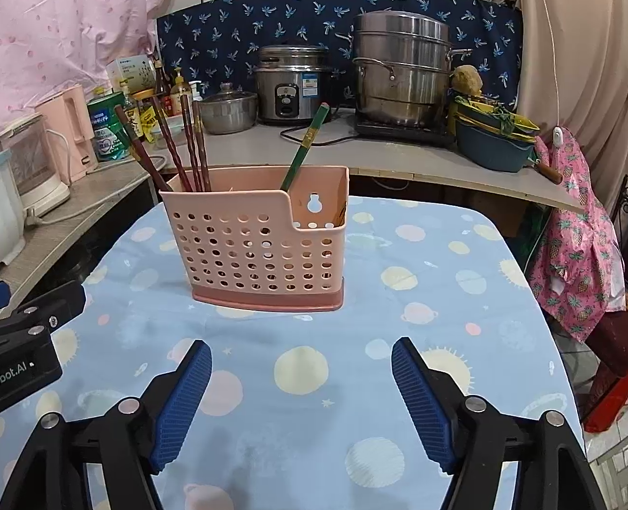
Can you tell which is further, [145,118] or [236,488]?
[145,118]

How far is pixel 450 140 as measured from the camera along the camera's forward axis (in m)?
0.719

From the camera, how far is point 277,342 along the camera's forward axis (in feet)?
0.984

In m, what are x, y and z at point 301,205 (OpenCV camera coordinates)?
(-0.014, -0.054, 0.326)

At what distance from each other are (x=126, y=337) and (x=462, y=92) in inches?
39.71

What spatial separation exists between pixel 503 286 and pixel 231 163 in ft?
1.896

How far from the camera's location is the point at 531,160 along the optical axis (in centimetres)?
74.1

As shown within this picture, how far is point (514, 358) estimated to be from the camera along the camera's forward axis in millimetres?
265

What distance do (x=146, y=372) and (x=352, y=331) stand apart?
0.226 m

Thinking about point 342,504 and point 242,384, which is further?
point 242,384

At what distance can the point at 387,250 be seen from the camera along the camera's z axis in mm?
424

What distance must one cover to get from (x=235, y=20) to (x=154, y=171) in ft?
3.401

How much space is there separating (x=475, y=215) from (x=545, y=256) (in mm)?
421

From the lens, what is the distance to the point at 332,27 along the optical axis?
0.859 metres

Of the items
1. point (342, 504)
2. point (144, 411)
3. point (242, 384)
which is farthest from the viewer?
point (242, 384)

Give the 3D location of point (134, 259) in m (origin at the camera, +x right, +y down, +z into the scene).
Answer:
(-0.286, 0.005, 0.419)

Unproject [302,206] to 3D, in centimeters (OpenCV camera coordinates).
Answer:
(-1.2, -5.3, 32.7)

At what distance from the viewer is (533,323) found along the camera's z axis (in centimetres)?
30.2

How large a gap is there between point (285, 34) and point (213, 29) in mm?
301

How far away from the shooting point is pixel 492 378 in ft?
0.821

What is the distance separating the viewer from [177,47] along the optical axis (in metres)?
0.950

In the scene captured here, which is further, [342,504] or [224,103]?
[224,103]

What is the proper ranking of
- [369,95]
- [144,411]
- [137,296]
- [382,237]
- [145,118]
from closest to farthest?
[144,411] → [137,296] → [382,237] → [369,95] → [145,118]
